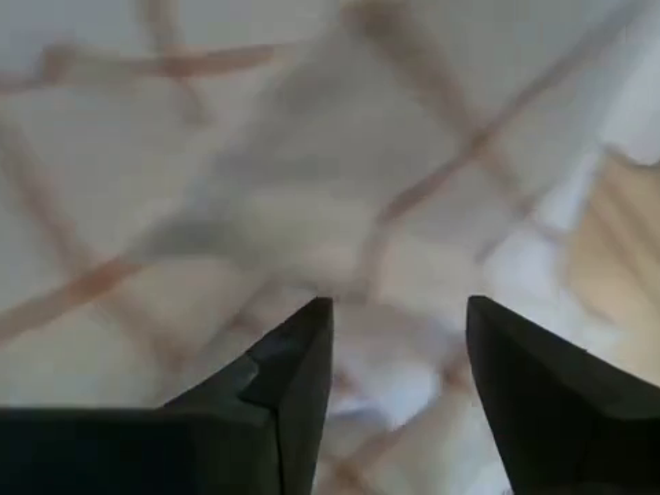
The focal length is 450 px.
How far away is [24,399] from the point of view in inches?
4.75

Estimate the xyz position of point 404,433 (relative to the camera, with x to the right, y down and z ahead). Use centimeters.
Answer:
(2.6, 6.3, 14.9)

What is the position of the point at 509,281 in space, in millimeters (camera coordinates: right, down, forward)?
(91, 17, 219)

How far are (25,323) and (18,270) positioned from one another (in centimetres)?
1.9

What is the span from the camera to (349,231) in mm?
197

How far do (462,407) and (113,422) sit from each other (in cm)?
15.0

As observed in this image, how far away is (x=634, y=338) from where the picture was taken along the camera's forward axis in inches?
8.93

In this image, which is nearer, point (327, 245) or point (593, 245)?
point (327, 245)

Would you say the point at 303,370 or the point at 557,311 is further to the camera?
the point at 557,311

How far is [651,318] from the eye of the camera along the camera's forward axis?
244 mm

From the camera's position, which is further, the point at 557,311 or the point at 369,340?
the point at 557,311

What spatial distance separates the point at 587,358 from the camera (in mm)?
71

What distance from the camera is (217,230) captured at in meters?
0.175

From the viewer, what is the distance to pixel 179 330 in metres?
0.148

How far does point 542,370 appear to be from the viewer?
0.069 m

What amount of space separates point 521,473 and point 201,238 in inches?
5.21

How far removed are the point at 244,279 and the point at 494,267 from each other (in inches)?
4.95

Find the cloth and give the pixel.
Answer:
[266,164]
